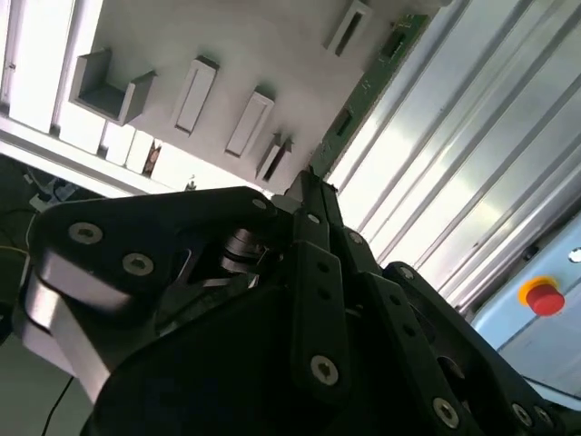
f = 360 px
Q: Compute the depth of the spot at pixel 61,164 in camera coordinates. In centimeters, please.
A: 31.3 centimetres
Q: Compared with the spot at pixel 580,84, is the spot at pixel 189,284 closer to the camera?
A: yes
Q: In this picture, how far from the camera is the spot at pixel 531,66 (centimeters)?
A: 27.7 centimetres
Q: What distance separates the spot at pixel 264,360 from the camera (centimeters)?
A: 6.9 centimetres
